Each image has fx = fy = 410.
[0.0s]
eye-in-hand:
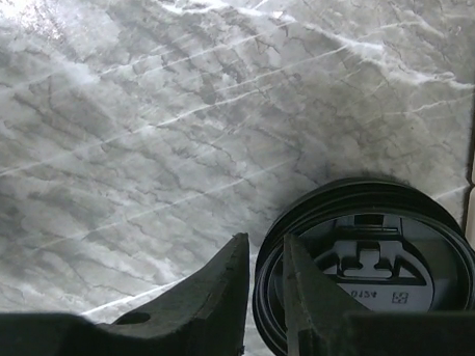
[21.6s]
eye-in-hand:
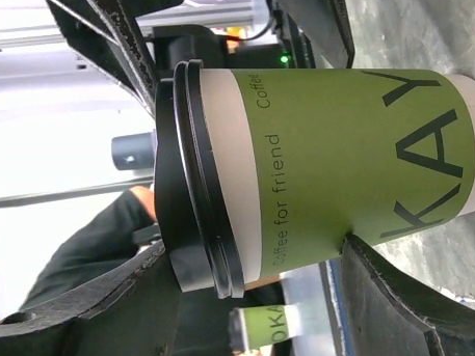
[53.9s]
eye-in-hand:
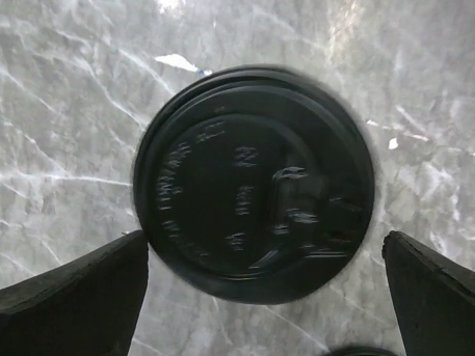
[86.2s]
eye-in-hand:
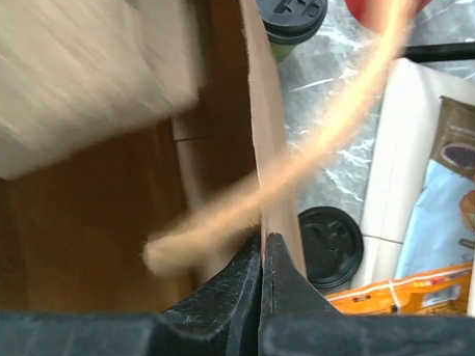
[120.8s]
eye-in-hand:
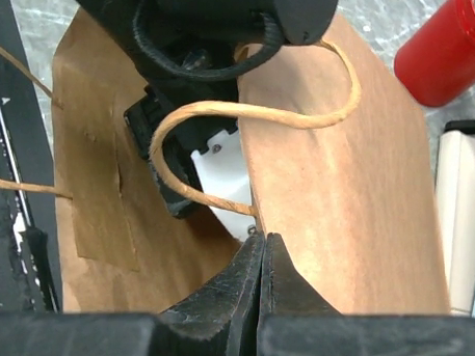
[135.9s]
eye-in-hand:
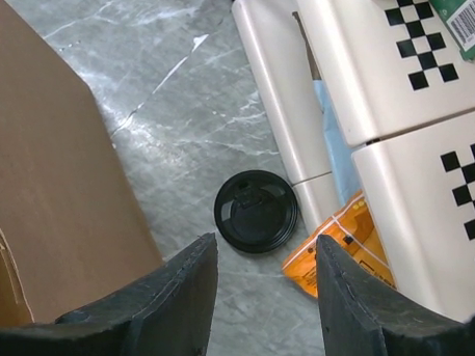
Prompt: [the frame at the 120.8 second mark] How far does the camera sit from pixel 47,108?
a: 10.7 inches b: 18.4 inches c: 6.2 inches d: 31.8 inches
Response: b: 18.4 inches

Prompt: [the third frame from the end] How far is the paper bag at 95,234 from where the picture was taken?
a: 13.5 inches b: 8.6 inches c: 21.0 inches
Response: b: 8.6 inches

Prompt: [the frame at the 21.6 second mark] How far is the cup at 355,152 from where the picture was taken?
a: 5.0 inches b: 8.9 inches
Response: a: 5.0 inches

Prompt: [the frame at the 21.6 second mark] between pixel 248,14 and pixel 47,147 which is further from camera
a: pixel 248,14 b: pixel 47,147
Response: b: pixel 47,147

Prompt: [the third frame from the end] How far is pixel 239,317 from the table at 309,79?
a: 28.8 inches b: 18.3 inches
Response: b: 18.3 inches

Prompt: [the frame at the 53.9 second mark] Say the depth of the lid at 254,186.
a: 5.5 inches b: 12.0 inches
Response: a: 5.5 inches

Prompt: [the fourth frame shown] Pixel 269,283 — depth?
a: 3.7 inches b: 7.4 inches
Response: a: 3.7 inches

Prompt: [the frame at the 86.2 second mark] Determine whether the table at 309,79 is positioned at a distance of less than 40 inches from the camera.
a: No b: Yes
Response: b: Yes

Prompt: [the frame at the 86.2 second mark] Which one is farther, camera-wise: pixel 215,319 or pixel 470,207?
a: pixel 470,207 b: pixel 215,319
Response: a: pixel 470,207

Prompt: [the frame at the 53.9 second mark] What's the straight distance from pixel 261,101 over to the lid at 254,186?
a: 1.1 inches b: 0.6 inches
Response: a: 1.1 inches

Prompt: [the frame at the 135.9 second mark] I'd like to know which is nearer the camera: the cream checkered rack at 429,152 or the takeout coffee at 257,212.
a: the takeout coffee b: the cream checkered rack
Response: b: the cream checkered rack

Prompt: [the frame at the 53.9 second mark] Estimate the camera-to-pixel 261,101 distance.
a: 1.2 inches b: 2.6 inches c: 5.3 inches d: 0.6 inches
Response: c: 5.3 inches

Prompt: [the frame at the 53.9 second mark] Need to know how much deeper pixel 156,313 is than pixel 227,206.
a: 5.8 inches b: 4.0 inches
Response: a: 5.8 inches

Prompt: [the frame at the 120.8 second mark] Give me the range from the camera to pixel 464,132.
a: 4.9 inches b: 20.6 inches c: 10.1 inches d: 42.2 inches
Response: b: 20.6 inches

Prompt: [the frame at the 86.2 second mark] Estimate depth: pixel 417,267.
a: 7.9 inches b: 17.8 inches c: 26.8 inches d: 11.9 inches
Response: b: 17.8 inches

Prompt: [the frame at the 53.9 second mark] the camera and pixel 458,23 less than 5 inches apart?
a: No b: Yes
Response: a: No

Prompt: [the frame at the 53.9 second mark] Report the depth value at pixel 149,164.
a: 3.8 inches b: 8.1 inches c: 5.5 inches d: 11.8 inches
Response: c: 5.5 inches

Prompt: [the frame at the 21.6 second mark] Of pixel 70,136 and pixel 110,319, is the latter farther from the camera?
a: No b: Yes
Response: a: No

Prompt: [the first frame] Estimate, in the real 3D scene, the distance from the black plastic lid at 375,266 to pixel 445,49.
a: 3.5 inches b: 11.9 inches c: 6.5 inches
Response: a: 3.5 inches

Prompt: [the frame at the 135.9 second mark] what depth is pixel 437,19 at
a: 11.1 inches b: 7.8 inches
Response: a: 11.1 inches

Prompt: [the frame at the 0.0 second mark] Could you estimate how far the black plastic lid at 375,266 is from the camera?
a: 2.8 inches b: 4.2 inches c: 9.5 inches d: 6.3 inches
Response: d: 6.3 inches

